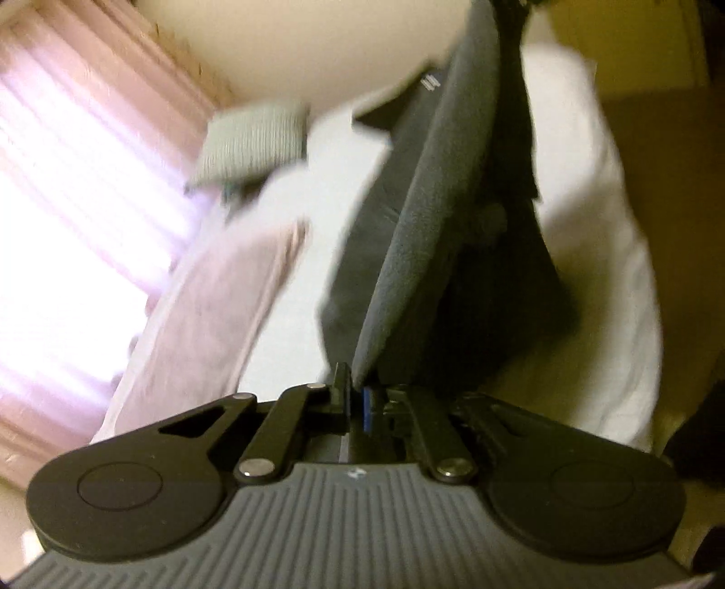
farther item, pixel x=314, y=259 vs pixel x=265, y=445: pixel x=314, y=259
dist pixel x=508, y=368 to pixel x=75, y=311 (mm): 1778
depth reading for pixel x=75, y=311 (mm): 1202
